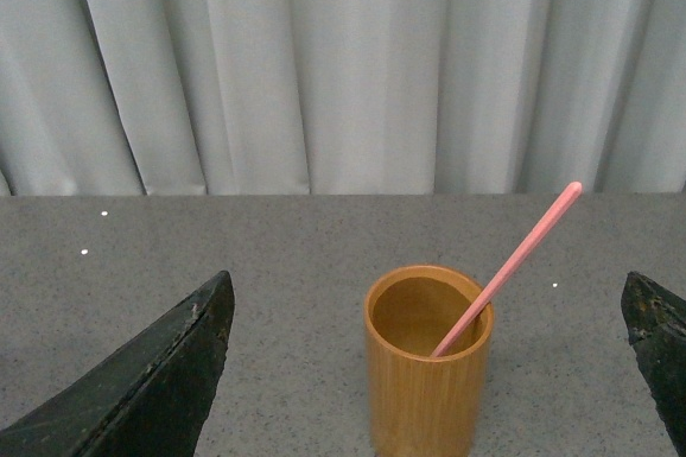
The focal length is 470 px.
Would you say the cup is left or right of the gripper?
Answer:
right
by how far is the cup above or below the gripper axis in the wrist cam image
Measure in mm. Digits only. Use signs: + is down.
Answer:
+189
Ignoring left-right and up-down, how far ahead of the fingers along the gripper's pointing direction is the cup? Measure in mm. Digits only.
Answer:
105
